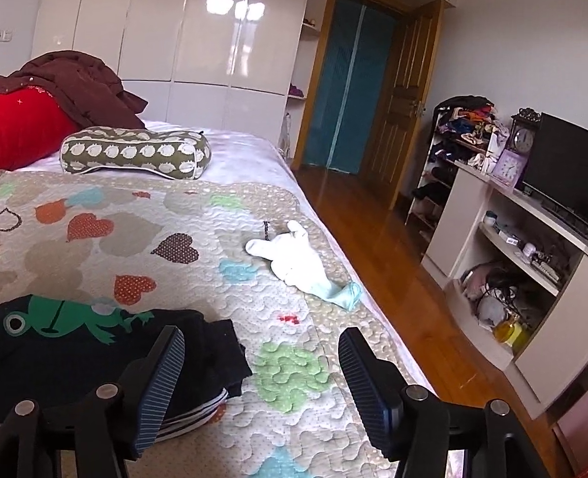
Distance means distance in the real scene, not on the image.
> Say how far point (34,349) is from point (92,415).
Roughly 0.8 feet.
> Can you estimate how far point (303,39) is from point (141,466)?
Roughly 9.9 feet.
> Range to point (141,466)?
Roughly 0.5 feet.
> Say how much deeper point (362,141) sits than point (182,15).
Roughly 5.6 feet.
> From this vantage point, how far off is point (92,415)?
Roughly 0.2 feet.
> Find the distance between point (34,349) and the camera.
Roughly 0.6 feet.
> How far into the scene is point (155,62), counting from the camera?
Roughly 5.7 feet.
